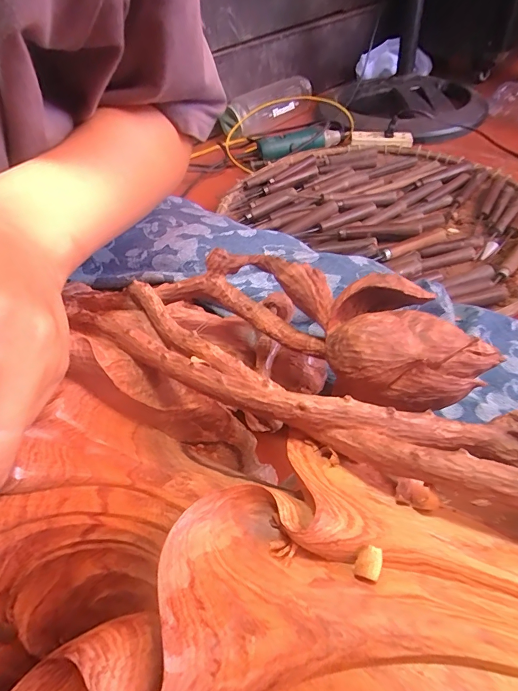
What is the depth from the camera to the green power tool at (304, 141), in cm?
81.7
